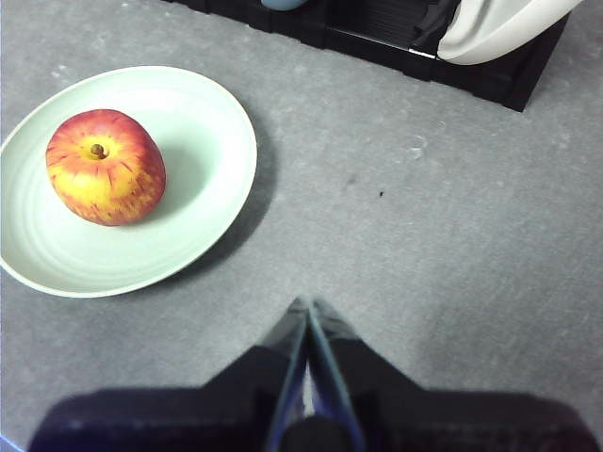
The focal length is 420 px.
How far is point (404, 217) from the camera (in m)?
0.305
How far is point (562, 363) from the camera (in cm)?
25.3
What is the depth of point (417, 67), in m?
0.355
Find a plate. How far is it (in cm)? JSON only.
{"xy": [212, 169], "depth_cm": 32.7}
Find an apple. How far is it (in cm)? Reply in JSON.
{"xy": [105, 167], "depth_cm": 25.6}
